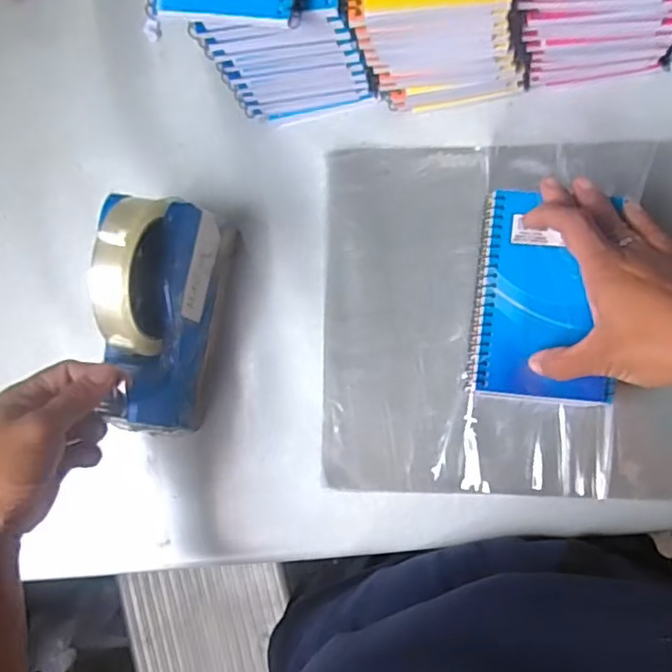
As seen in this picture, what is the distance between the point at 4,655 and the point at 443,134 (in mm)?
437

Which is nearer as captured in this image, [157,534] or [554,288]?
[554,288]

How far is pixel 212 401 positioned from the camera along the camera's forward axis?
1.549 feet

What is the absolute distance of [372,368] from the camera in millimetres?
457

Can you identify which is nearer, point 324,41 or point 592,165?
point 324,41

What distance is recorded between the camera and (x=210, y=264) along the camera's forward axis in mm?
450

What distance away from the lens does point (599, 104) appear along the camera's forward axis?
1.499ft

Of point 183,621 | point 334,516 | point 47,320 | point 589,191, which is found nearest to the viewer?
point 589,191

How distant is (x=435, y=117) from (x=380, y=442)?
24.4 cm

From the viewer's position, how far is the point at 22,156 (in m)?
0.521

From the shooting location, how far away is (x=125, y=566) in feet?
1.440

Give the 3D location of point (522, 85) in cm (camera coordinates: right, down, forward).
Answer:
(13.5, -17.6, 45.8)

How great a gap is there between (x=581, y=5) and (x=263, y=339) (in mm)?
293

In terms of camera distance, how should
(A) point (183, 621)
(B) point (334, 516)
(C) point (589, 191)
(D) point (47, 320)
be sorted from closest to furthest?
(C) point (589, 191)
(B) point (334, 516)
(D) point (47, 320)
(A) point (183, 621)

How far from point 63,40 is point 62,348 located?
244mm

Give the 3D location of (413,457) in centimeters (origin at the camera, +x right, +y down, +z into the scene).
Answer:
(5.8, 9.1, 44.3)

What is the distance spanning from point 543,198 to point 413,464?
0.660 feet

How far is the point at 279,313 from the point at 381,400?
102mm

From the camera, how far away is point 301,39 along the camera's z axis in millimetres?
398

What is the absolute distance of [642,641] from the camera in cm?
23.0

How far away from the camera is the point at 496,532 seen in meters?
0.431

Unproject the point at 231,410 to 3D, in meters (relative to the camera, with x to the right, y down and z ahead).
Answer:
(-0.079, 0.060, 0.472)
